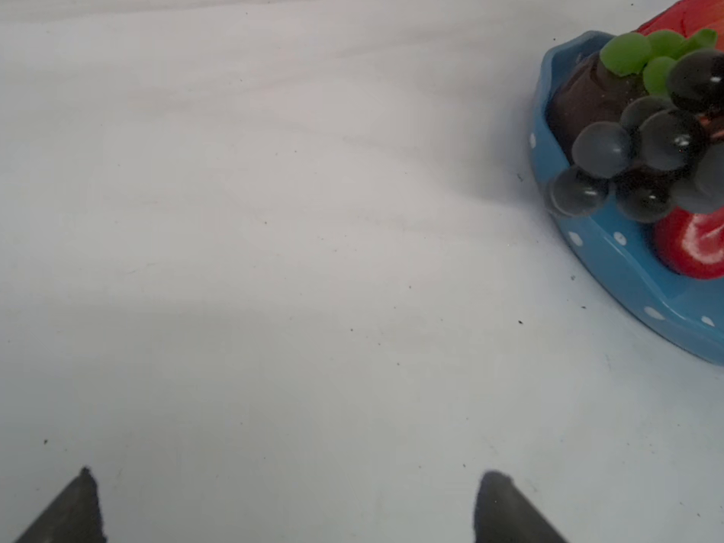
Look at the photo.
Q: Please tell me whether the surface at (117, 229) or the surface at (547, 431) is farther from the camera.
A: surface at (547, 431)
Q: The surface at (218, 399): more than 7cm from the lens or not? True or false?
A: True
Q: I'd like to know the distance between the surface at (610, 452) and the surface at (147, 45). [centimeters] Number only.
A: 24.7
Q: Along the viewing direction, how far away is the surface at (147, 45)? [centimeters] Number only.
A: 20.9
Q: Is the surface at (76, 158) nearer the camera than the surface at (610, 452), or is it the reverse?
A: surface at (76, 158)
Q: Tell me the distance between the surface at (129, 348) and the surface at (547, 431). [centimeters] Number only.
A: 15.6
